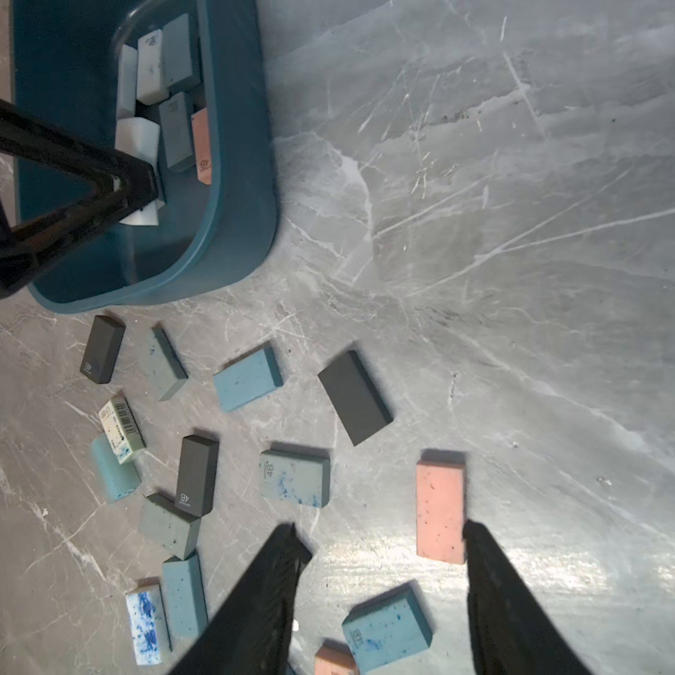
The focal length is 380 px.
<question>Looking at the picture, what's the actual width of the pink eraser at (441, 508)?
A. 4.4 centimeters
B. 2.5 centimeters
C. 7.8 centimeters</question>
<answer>B.</answer>
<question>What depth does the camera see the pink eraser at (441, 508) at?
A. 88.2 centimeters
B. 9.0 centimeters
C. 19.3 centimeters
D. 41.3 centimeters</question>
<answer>C.</answer>
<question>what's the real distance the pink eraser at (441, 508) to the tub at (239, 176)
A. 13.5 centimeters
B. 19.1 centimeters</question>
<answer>B.</answer>
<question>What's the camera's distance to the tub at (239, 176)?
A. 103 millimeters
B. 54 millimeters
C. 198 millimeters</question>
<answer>C.</answer>
